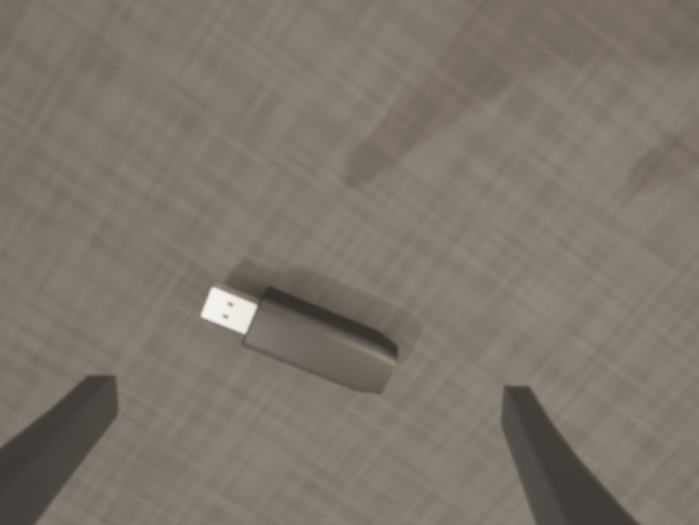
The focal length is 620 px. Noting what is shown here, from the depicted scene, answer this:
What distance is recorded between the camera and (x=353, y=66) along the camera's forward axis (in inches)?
5.86

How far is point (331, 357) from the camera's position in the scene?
0.512 ft

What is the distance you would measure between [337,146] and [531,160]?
4.9 centimetres

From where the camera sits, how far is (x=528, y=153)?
0.153 metres

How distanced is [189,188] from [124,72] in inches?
1.23

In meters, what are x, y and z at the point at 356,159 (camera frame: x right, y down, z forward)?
(0.002, -0.026, 0.155)

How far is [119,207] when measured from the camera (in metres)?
0.161

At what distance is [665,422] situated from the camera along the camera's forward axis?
172mm

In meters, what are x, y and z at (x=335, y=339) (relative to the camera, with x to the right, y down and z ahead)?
(-0.003, 0.019, 0.155)

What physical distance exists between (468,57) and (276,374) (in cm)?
9.6

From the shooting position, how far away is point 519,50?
14.6 cm

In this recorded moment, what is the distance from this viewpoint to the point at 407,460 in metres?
0.178

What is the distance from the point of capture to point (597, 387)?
0.170 m

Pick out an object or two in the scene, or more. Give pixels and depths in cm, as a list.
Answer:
- plug [306,336]: 15.5 cm
